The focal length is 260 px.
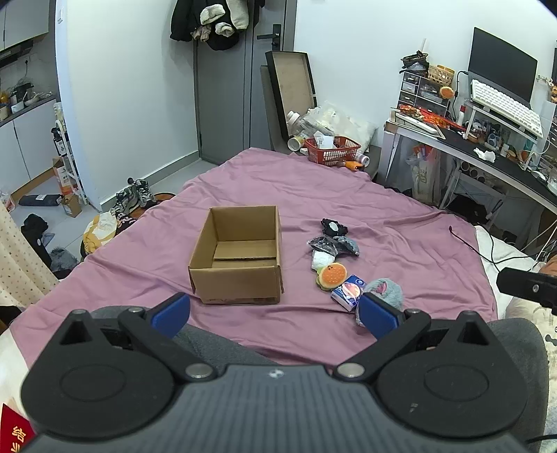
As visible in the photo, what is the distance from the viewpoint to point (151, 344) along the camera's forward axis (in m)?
0.067

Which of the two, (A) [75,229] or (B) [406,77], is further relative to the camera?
(A) [75,229]

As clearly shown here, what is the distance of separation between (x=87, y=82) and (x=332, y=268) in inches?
59.08

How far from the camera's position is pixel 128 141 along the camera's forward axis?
1358 millimetres

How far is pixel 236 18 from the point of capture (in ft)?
3.338

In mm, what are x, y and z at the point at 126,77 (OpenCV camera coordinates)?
(-864, -900, 1118)

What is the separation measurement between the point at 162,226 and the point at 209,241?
0.188m

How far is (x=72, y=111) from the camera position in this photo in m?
0.965

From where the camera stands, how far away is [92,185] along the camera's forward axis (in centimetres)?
126.5

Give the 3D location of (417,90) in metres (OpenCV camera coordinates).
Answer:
(0.584, -0.581, 0.826)

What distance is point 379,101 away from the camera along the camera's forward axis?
1067 millimetres

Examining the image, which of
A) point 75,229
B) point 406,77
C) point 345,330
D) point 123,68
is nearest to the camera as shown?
point 345,330

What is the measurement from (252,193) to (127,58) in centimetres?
121.5

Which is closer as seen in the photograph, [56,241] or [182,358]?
[182,358]

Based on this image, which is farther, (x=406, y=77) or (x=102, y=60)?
(x=102, y=60)

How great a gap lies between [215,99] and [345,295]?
1606 mm

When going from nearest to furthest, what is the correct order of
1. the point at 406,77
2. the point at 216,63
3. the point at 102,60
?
the point at 406,77 → the point at 102,60 → the point at 216,63

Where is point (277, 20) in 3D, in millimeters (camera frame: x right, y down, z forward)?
(14, -1141, 1049)

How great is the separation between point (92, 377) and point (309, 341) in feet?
1.332

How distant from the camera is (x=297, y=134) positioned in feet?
3.570

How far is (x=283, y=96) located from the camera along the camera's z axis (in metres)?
1.011

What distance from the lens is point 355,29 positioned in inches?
35.50

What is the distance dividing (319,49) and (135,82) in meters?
1.062
